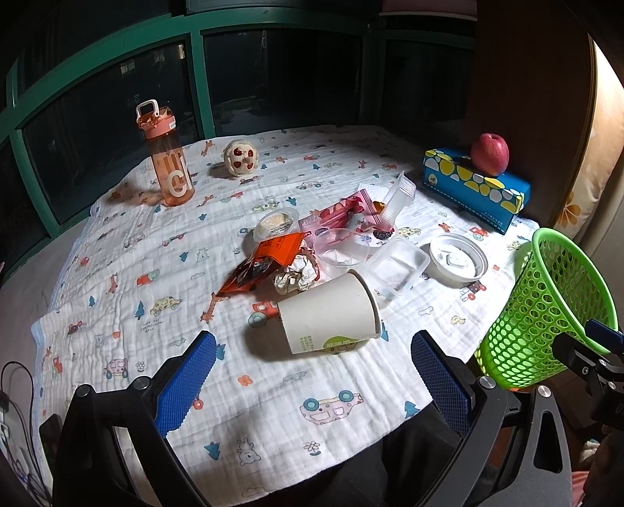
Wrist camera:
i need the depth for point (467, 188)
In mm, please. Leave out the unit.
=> 377
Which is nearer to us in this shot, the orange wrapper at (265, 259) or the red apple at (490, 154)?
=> orange wrapper
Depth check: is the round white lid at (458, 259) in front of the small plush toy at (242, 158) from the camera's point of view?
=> yes
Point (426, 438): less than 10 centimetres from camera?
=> no
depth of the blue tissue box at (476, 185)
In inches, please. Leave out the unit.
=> 13.9
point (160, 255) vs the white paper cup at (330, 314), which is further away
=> point (160, 255)
